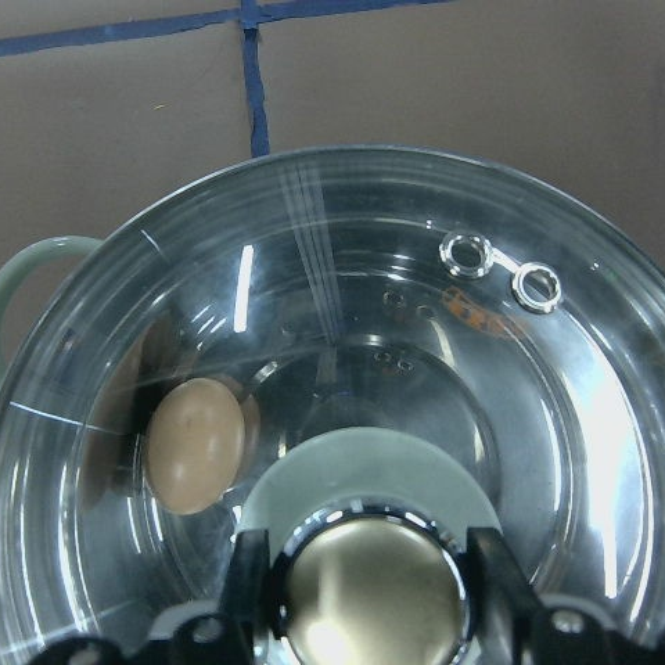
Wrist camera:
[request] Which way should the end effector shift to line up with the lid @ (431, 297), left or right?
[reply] right
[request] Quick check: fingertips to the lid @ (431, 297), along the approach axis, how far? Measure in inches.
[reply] 3.2 inches
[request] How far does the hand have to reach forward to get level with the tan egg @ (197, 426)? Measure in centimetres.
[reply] 10.2 centimetres
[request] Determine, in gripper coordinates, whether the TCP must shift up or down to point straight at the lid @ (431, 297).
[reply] up
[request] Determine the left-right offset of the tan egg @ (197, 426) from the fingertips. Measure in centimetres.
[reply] 6.1 centimetres to the left
